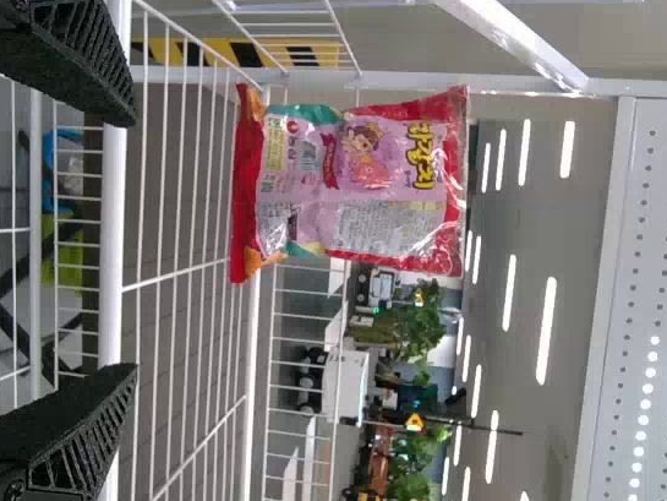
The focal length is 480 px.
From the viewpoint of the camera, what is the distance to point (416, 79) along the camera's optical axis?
461mm

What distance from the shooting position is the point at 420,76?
45.9 cm

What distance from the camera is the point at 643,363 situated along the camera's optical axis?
45.9 centimetres

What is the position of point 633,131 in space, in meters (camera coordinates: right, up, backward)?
(0.276, 0.109, -0.440)

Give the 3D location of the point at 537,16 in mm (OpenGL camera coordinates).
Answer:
(572, 656, -1332)

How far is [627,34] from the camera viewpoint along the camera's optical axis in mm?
1300

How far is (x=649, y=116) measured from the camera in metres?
0.436

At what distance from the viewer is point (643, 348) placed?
45.8cm

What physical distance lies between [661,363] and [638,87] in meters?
0.259

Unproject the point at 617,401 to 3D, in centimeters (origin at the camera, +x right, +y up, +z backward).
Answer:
(27.8, -14.7, -47.1)

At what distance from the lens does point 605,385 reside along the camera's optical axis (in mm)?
467

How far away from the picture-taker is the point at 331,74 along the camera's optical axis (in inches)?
18.51

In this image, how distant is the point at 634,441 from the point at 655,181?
251mm

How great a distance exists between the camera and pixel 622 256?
451mm
